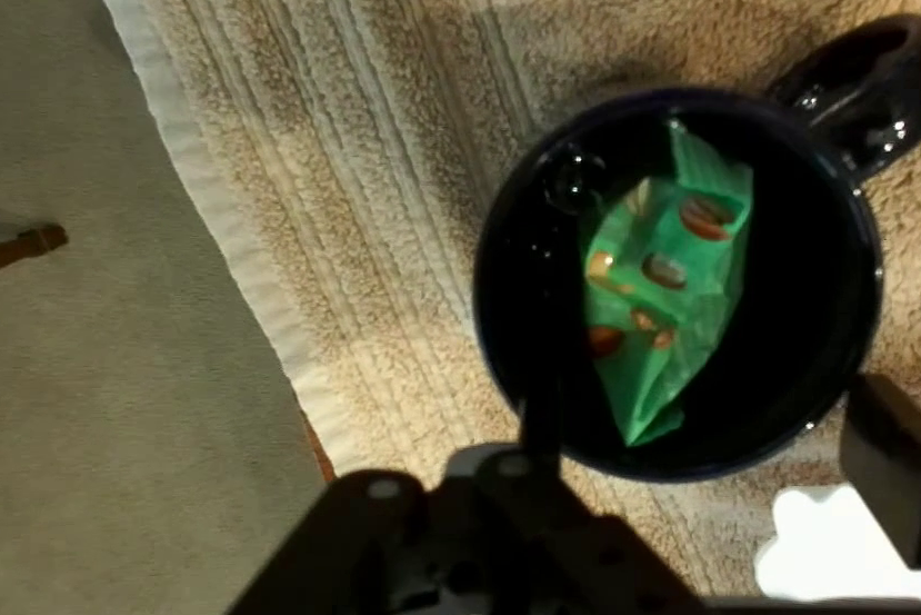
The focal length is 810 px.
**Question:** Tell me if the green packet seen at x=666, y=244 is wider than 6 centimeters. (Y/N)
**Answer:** N

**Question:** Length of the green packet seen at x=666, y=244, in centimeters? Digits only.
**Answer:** 5.8

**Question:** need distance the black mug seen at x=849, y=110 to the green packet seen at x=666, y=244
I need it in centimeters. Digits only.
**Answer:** 4.7

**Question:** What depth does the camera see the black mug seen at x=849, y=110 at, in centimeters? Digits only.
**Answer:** 17.1

